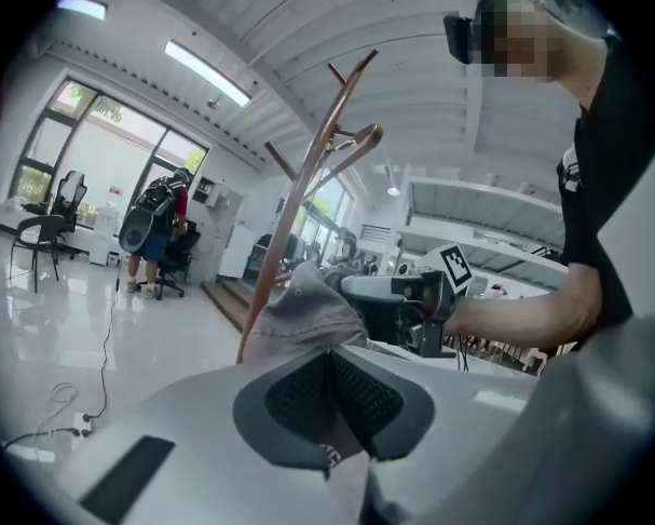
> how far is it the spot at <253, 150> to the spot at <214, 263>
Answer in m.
2.467m
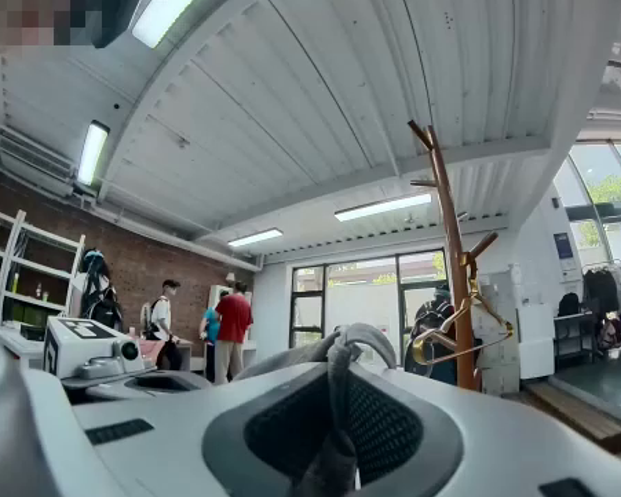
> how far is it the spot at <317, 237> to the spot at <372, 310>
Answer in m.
1.844m
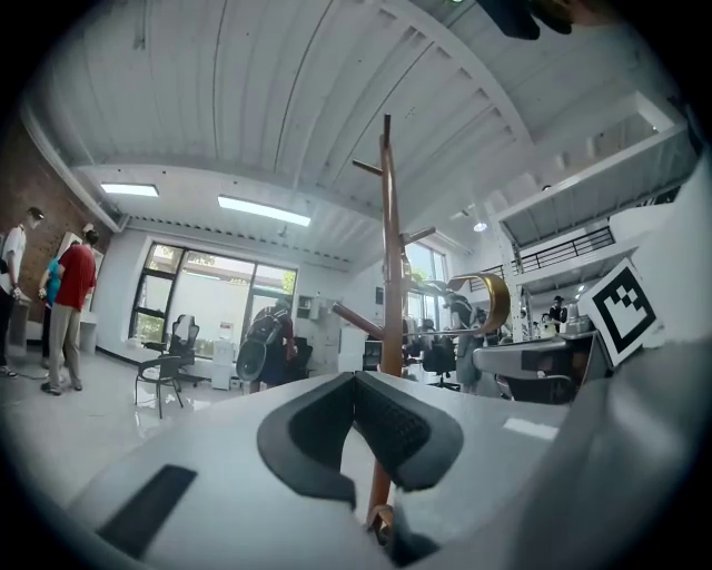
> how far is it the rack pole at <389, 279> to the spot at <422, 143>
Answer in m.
1.880m
